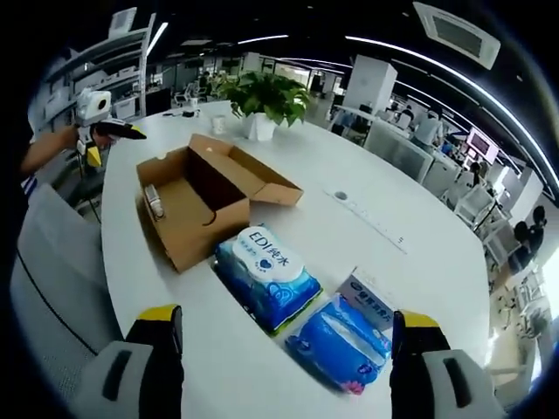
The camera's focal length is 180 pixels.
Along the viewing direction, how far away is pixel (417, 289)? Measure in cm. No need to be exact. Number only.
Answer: 32
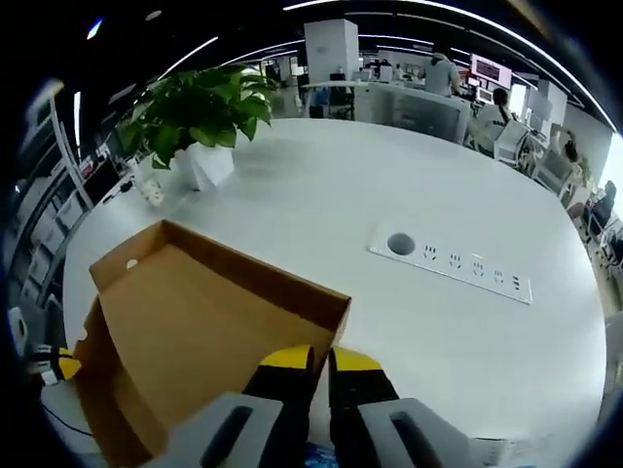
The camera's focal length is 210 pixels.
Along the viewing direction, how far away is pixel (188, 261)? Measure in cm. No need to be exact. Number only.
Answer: 23
